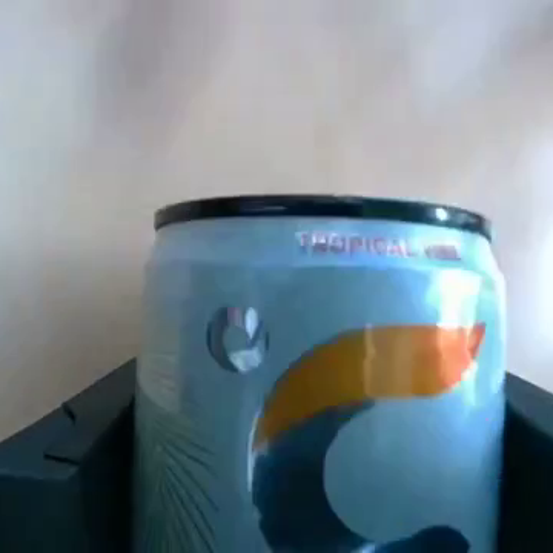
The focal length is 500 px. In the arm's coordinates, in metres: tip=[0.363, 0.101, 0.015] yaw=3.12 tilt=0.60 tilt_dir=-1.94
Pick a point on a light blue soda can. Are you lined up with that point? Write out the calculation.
Light blue soda can: pixel (320, 383)
Going straight down, the gripper lands at: (296, 361)
Gap right in the image ≈ -0.012 m (as if seen from straight overhead; perspective puts the point's pixel right of the landing spot)
Gap up in the image ≈ -0.004 m
Image right, in the arm's axes = (cos(yaw), sin(yaw)) = (cos(3.12), sin(3.12)) = (-1.000, 0.022)
Image up, in the arm's axes = (-sin(yaw), cos(yaw)) = (-0.022, -1.000)
Move = gap right · image right + gap up · image up = -0.012 · (-1.000, 0.022) + (-0.004) · (-0.022, -1.000) = (0.012, 0.004) m
Target = tip + move = (0.363, 0.101) + (0.012, 0.004) = (0.375, 0.105) m
Distance to move = √(0.012² + 0.004²) = 0.013 m
Lined up (within 0.02 m)? 0.013 < 0.02, so yes
